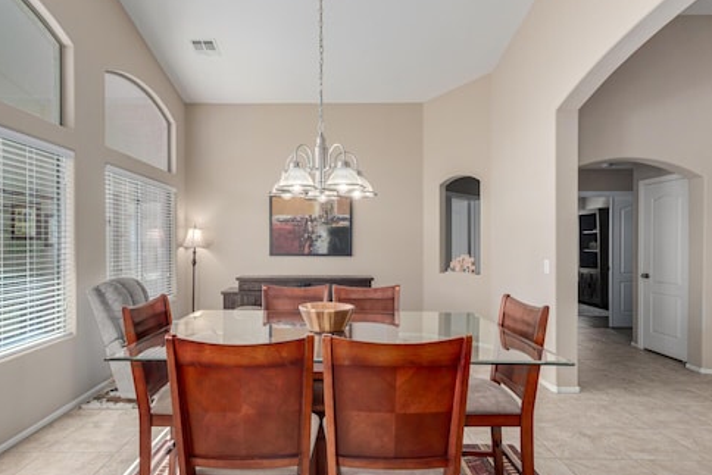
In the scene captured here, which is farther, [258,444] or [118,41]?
[118,41]

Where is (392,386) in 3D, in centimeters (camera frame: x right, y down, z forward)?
(11, 46, 136)

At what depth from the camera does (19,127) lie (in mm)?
2668

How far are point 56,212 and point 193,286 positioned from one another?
2896mm

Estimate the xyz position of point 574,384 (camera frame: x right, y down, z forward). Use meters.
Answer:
(1.87, 1.28, 3.95)

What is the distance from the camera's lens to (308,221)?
20.0 ft

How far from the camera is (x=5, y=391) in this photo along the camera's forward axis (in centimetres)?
252

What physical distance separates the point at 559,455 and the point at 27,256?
3655 millimetres

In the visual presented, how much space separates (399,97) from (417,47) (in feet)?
3.89

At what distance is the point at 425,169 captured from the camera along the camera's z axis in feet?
20.3

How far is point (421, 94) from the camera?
5.99 m

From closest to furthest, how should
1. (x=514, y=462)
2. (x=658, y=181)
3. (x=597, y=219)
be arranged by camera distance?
(x=514, y=462), (x=658, y=181), (x=597, y=219)

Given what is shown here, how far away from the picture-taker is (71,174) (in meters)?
3.26

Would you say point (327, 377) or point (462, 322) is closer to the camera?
point (327, 377)

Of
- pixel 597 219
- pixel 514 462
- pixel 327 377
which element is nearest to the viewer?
pixel 327 377

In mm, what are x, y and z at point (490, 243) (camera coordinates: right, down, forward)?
(1622, 78, 5531)

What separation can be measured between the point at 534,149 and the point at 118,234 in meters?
4.04

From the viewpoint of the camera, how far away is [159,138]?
17.5 ft

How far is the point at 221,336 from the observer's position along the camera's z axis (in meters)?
2.18

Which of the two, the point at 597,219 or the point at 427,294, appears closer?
the point at 427,294

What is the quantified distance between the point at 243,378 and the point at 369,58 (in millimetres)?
4449

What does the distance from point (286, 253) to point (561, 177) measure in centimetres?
352

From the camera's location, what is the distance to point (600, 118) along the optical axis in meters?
4.67
